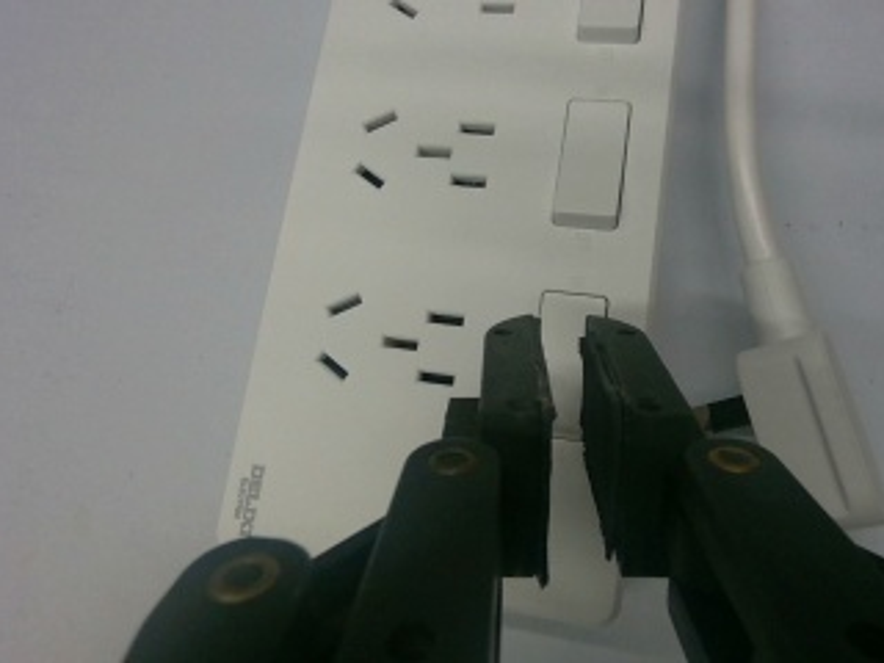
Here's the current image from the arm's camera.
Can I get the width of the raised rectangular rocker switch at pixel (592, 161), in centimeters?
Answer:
1.3 centimeters
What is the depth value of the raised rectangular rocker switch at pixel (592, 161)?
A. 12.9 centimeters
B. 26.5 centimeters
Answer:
A. 12.9 centimeters
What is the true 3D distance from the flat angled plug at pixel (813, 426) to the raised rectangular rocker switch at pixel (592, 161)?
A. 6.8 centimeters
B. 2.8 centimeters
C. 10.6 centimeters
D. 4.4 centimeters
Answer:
A. 6.8 centimeters
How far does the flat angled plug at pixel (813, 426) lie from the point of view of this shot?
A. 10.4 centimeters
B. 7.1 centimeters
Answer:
A. 10.4 centimeters
